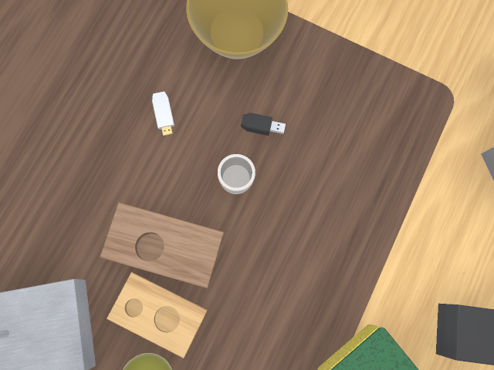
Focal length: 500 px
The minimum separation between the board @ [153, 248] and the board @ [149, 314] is 4 mm.
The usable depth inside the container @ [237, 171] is 21 mm.
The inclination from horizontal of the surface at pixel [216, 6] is 66 deg.
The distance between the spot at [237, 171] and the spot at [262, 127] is 43 mm.
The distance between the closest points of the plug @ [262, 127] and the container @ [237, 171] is 28 mm.
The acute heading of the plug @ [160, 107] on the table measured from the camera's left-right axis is 77 deg.
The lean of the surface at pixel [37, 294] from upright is 90 deg.
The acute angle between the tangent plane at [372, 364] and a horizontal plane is 0 deg.
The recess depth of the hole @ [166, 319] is 5 mm.
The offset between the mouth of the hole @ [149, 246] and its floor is 9 mm.
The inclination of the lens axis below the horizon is 78 deg.
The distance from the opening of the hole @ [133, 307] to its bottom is 6 mm.
